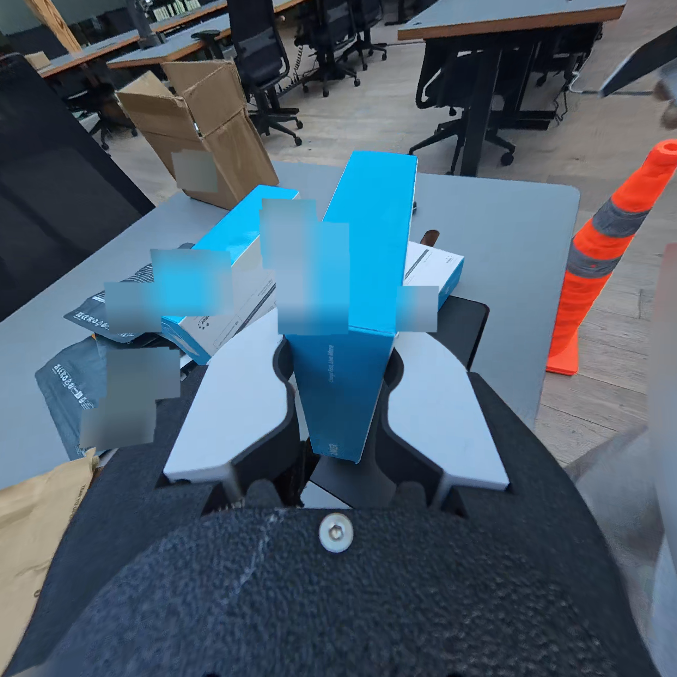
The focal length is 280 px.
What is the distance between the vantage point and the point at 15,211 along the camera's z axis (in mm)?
510

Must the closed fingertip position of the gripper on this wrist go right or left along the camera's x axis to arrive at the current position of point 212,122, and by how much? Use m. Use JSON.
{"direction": "left", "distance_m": 0.190}

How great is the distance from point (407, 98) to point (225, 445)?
363.9 cm

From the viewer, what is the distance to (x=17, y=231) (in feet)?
1.699

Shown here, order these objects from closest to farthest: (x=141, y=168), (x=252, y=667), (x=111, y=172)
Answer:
1. (x=252, y=667)
2. (x=111, y=172)
3. (x=141, y=168)

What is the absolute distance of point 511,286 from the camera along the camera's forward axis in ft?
1.114

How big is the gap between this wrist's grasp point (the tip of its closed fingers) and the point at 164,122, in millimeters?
520

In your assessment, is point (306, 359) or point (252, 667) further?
point (306, 359)

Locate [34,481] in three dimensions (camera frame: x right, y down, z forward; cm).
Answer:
(-27.6, 13.0, 25.7)

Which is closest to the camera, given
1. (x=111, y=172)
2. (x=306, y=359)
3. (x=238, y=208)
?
(x=306, y=359)

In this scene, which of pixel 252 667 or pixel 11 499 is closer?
pixel 252 667

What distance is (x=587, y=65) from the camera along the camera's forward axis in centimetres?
251.4

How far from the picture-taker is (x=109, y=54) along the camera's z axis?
120.73 inches

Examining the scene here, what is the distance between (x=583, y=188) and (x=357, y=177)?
2109 mm

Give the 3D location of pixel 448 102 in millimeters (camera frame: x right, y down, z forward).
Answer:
(631, -1353, 1625)

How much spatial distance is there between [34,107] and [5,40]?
574.5 centimetres

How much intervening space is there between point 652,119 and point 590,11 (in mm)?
1576

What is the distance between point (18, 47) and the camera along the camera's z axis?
2.964 meters

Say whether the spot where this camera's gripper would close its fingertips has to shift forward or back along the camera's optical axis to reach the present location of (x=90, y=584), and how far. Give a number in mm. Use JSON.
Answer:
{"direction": "back", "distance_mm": 97}

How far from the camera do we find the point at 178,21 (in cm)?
325.0

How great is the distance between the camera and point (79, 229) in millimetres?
577

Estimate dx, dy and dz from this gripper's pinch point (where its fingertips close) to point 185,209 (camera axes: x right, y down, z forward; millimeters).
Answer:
(-319, -259, 452)

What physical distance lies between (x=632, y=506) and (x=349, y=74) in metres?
4.372

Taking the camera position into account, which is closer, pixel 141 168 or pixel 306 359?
pixel 306 359

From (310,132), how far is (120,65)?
1.459 metres

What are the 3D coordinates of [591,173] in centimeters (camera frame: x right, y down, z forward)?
(145.6, -95.0, 163.3)

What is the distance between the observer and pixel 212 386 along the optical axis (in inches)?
3.26
